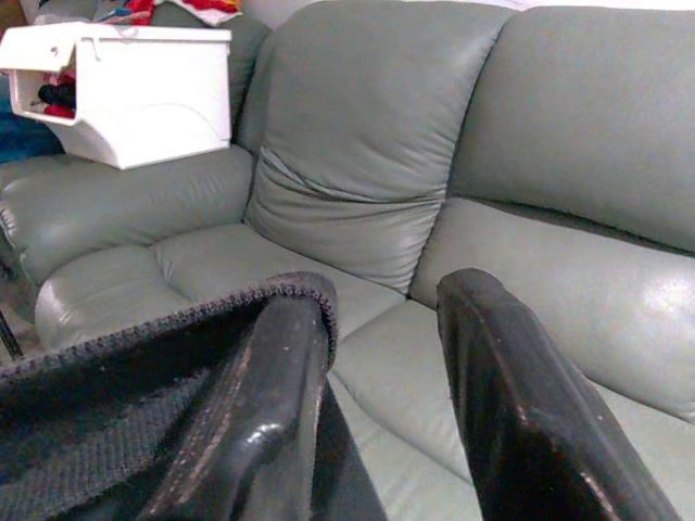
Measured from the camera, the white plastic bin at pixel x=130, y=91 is 888 millimeters away.
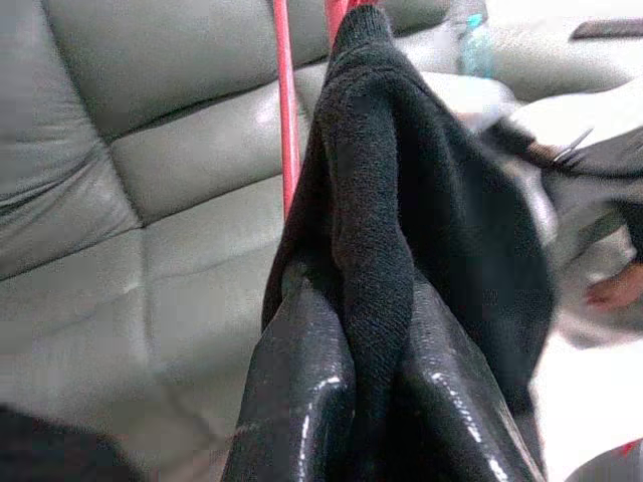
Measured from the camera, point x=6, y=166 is 865 millimeters away.
